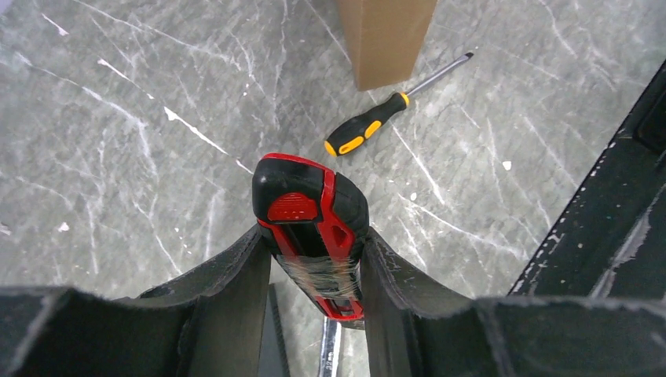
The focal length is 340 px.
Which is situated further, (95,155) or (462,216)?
(95,155)

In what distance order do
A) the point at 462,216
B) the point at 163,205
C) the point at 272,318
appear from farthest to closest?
the point at 163,205, the point at 462,216, the point at 272,318

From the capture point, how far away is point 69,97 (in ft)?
1.357

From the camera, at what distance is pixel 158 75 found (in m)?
0.410

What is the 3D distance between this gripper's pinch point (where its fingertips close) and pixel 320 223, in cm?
3.6

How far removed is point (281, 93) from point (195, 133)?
0.361 ft

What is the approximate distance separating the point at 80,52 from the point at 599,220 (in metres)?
0.633

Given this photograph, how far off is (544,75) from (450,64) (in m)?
0.105

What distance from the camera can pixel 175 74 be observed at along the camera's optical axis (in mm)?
409

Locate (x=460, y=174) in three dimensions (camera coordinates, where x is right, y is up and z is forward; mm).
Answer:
(138, 17, 365)

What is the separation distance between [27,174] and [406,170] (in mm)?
446

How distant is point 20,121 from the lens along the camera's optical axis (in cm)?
41.3

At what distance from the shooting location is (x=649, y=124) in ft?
1.157

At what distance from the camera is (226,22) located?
41.6 cm

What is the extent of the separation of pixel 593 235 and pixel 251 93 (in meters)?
0.399

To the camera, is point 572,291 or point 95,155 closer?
point 572,291

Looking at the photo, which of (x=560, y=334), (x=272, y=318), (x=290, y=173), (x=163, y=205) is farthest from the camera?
(x=163, y=205)

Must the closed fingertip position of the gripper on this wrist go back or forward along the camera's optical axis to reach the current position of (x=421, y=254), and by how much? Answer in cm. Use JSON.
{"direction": "forward", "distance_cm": 20.5}

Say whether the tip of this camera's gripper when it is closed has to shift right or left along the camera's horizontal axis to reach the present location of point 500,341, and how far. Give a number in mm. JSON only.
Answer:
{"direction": "right", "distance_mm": 22}

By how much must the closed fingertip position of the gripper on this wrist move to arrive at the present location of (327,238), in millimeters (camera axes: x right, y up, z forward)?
(4, 1, -29)

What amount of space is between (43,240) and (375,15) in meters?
0.432

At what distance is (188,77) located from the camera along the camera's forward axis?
40.7cm

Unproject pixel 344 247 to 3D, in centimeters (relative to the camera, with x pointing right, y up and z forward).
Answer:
(0.4, -2.1, 12.4)

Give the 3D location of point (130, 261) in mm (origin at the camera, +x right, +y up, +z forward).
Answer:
(-224, -78, 374)

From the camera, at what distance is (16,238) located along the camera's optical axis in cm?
38.8

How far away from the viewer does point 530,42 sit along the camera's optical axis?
0.384 metres

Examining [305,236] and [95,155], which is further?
[95,155]
